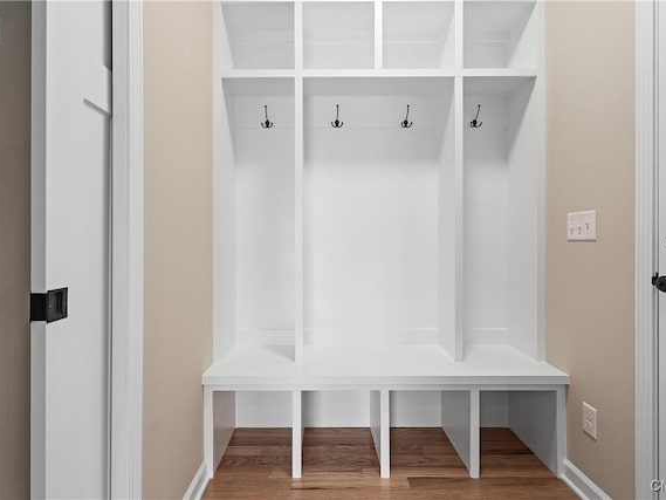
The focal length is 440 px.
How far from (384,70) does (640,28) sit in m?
0.99

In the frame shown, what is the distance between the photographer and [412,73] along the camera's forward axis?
6.89ft

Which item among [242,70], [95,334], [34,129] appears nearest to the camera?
[34,129]

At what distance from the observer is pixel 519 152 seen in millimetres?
2318

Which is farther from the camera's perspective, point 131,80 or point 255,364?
point 255,364

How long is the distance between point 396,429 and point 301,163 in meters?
1.52

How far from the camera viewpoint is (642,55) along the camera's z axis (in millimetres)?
1475

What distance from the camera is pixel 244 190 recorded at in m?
2.44

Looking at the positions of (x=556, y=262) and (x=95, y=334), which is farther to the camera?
(x=556, y=262)

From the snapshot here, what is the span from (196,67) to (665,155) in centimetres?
169

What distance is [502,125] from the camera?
247 centimetres

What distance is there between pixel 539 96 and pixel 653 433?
1.48m

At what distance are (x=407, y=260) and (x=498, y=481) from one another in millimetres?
1131

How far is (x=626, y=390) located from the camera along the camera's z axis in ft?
5.07

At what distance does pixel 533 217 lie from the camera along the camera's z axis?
2.16 m

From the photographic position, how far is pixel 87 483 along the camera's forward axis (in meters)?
1.06

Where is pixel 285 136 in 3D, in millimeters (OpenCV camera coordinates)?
(-267, -629, 2442)

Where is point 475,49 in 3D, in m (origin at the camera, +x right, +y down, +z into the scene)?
(0.79, -1.11, 2.47)

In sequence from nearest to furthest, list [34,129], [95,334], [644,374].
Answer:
[34,129], [95,334], [644,374]

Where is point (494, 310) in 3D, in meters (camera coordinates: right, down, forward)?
(0.90, 0.34, 2.48)

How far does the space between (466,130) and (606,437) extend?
63.0 inches

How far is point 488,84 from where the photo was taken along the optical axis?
2.22 meters

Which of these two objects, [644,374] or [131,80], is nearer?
[131,80]
